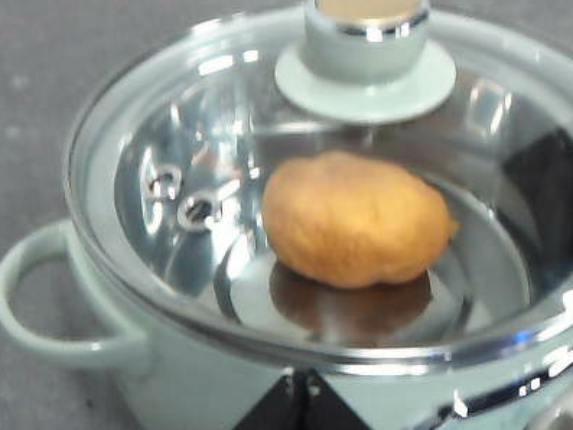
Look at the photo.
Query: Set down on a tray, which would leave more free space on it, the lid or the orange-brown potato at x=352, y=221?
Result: the orange-brown potato
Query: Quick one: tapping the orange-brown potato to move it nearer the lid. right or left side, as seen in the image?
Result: left
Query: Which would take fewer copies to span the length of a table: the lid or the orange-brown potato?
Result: the lid
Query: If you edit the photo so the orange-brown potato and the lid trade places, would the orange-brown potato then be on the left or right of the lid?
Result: right
